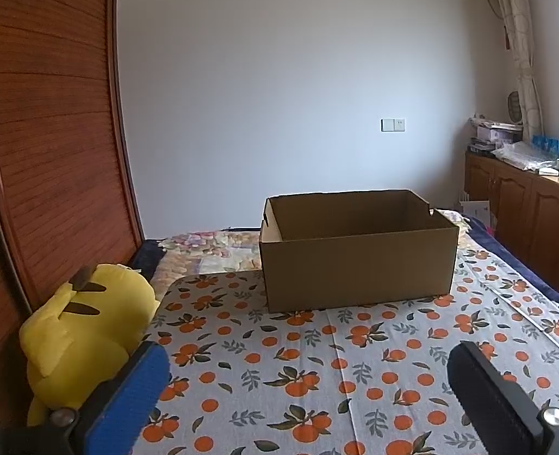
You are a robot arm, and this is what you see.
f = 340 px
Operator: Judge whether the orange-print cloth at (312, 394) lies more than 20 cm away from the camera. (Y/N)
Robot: Y
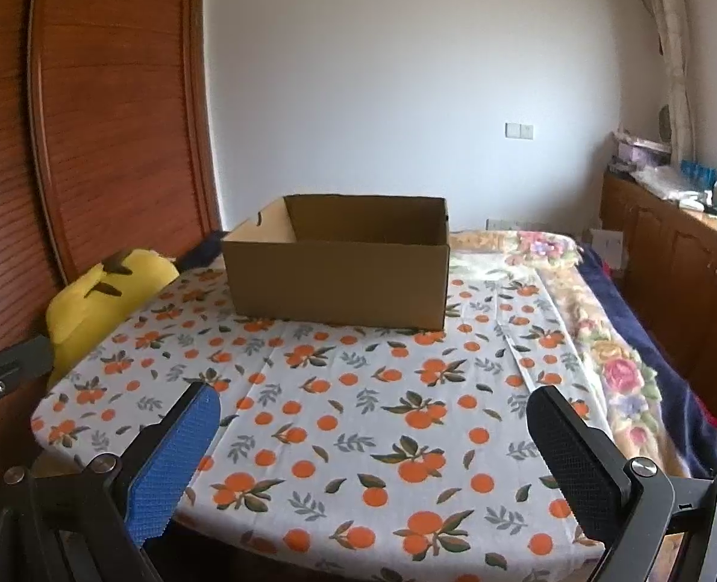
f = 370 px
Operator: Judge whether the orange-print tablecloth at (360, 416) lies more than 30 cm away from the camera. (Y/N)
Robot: Y
